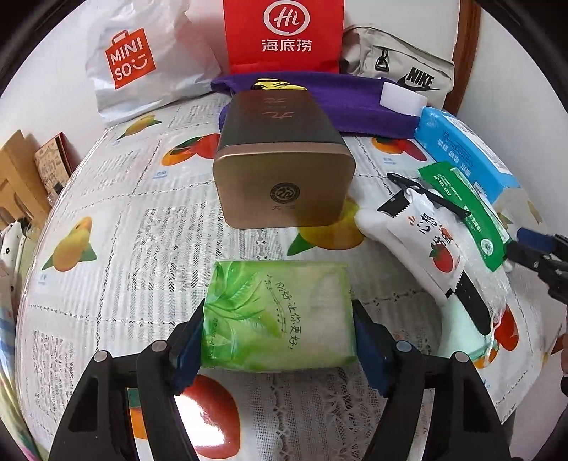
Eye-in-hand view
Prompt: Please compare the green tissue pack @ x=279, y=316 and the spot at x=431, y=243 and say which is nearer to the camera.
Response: The green tissue pack @ x=279, y=316 is closer.

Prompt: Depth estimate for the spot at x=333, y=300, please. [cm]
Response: That's 9.8 cm.

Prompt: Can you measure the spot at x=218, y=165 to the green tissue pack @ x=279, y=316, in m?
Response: Somewhere around 0.082 m.

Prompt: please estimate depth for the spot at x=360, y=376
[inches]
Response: Roughly 4.0 in from the viewpoint.

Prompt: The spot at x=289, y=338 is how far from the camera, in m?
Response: Around 0.088 m.

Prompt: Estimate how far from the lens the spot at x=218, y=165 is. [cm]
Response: Estimated at 10.7 cm.

